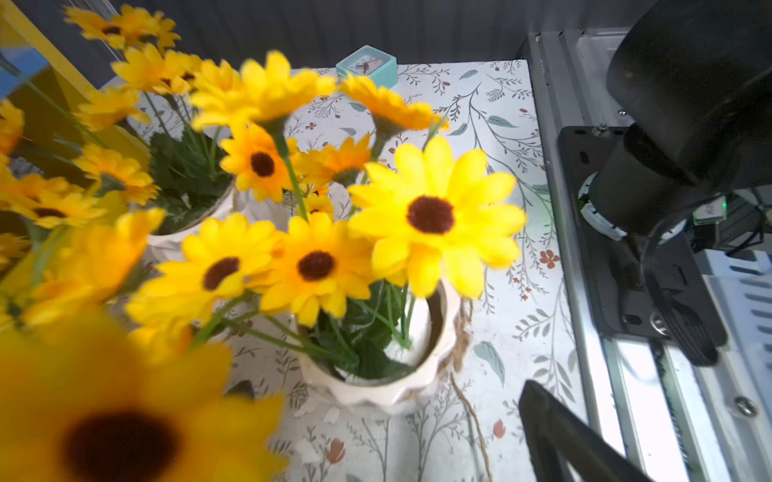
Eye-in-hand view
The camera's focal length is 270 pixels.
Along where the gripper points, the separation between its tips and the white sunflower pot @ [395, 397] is ten millimetres.
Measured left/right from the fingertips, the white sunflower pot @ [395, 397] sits four millimetres to the right.
